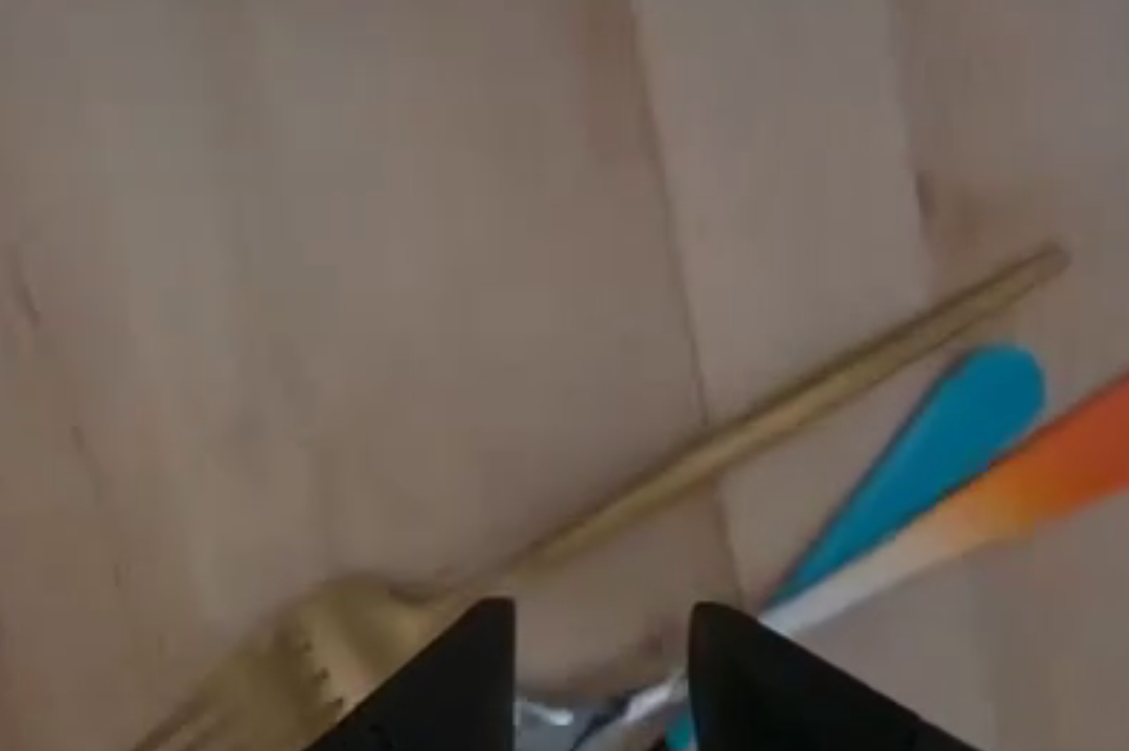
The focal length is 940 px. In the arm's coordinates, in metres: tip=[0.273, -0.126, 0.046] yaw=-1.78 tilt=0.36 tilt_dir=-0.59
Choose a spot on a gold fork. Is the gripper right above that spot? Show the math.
Gold fork: pixel (344, 637)
Where the gripper would land: (549, 596)
Offset right in the picture ~ -0.036 m
Offset up in the picture ~ -0.006 m
Picture right, in the arm's axes = (cos(yaw), sin(yaw)) = (cos(-1.78), sin(-1.78)) = (-0.208, -0.978)
Picture up, in the arm's axes = (-sin(yaw), cos(yaw)) = (0.978, -0.208)
Move = offset right * picture right + offset up * picture up = -0.036 * (-0.208, -0.978) + (-0.006) * (0.978, -0.208) = (0.002, 0.036) m
Target = tip + move = (0.273, -0.126) + (0.002, 0.036) = (0.275, -0.090) m
Length of the move = sqrt(0.002**2 + 0.036**2) = 0.036 m
Lined up (within 0.02 m)? 0.036 >= 0.02, so no
